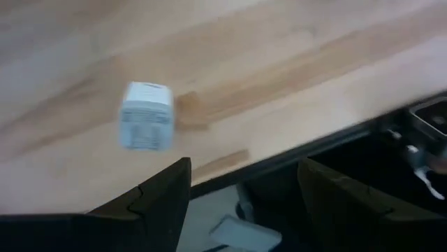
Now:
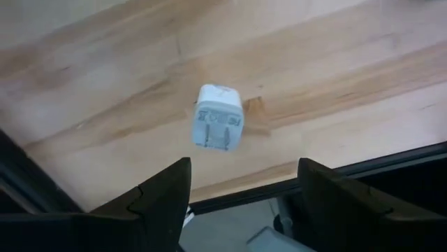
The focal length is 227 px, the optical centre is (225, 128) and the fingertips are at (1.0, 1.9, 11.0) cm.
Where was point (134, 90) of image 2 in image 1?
[50, 93]
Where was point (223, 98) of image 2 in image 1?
[151, 96]
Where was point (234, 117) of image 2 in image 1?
[162, 115]
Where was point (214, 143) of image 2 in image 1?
[142, 143]
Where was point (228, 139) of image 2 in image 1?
[157, 139]
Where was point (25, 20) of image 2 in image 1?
out of view
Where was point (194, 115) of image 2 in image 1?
[119, 117]
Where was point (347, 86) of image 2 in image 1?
[276, 76]
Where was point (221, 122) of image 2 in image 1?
[148, 121]
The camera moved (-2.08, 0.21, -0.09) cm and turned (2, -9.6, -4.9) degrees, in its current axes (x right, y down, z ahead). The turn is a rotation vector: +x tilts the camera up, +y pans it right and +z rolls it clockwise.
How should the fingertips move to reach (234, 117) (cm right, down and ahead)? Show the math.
Same point in image 1: (162, 115)
Lens distortion: small
With the camera's turn undone = (162, 115) rotated by (-2, 9.6, 4.9) degrees = (202, 120)
Parallax in x = 202 - 234 = -32 px
Pixels from centre = 202 - 225 = -23 px
Depth = (focal length * move right - pixels from centre * move ahead) / parallax = (227 * (-2.08) - (-23) * (-0.09)) / (-32) = (-472.16 - 2.07) / (-32) = -474.23 / (-32) = 14.8 cm
Right of the camera = (x - centre x) * depth / focal length = (234 - 225) * 14.8 / 227 = 0.6 cm
Down from the camera = (y - centre y) * depth / focal length = (117 - 128) * 14.8 / 227 = -0.7 cm
Offset = (right, down, depth) - fingertips = (0.6, -0.7, 14.8) - (1.0, 1.9, 11.0) = (-0.4, -2.6, 3.8) cm
Between the fingers? no
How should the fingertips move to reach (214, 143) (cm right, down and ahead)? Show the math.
Same point in image 1: (142, 143)
Lens distortion: small
With the camera's turn undone = (142, 143) rotated by (-2, 9.6, 4.9) degrees = (182, 145)
Parallax in x = 182 - 214 = -32 px
Pixels from centre = 182 - 225 = -43 px
Depth = (focal length * move right - pixels from centre * move ahead) / parallax = (227 * (-2.08) - (-43) * (-0.09)) / (-32) = (-472.16 - 3.87) / (-32) = -476.03 / (-32) = 14.9 cm
Right of the camera = (x - centre x) * depth / focal length = (214 - 225) * 14.9 / 227 = -0.7 cm
Down from the camera = (y - centre y) * depth / focal length = (143 - 128) * 14.9 / 227 = 1.0 cm
Offset = (right, down, depth) - fingertips = (-0.7, 1.0, 14.9) - (1.0, 1.9, 11.0) = (-1.7, -0.9, 3.9) cm
Between the fingers? no
